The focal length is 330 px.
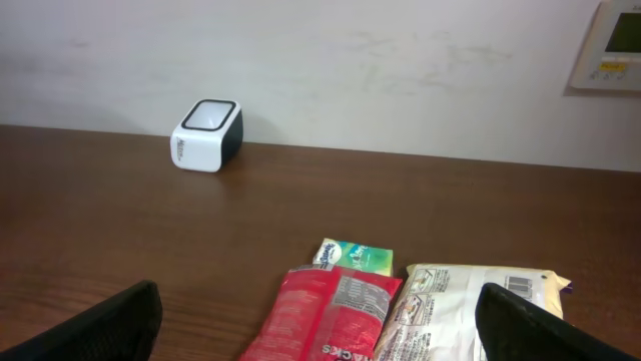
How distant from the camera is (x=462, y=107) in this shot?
56.9 cm

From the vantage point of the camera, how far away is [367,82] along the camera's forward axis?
57.0 cm

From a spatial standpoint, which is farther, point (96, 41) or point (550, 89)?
point (96, 41)

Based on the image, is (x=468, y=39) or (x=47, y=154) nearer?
(x=468, y=39)

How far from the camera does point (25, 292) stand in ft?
1.017

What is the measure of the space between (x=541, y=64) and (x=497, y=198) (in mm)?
233

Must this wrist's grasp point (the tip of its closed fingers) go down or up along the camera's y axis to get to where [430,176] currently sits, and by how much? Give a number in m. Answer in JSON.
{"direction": "up", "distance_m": 0.039}

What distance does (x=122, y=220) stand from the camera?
41.4 cm

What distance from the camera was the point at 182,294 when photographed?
12.29 inches

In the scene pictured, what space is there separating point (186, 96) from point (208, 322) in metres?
0.474

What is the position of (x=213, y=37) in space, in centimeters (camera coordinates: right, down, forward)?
(-18.3, -24.9, 56.9)

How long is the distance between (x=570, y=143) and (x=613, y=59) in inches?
5.65

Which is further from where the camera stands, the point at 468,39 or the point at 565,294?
the point at 468,39

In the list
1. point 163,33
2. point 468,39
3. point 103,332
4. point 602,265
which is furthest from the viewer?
point 163,33

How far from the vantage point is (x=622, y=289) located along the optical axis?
0.331 meters

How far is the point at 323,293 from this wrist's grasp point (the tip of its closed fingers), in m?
0.177

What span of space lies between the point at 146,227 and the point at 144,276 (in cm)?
8.9

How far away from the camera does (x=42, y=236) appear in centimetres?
38.3

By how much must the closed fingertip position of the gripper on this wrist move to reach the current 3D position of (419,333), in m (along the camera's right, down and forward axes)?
(0.078, 0.083, 0.152)

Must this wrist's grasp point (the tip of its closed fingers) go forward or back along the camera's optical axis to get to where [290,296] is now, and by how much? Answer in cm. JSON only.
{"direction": "forward", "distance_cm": 17.0}

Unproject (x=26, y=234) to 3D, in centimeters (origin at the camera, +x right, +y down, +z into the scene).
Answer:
(-34.9, 6.6, 38.6)

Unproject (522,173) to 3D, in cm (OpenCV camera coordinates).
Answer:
(35.6, -0.9, 56.1)

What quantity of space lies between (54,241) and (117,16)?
0.417 meters

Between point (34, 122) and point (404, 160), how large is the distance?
0.789 meters

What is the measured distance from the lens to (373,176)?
53.4 centimetres

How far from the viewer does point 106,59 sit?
616 mm

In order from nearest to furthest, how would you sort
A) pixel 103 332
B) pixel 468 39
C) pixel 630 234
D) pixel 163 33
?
pixel 103 332, pixel 630 234, pixel 468 39, pixel 163 33
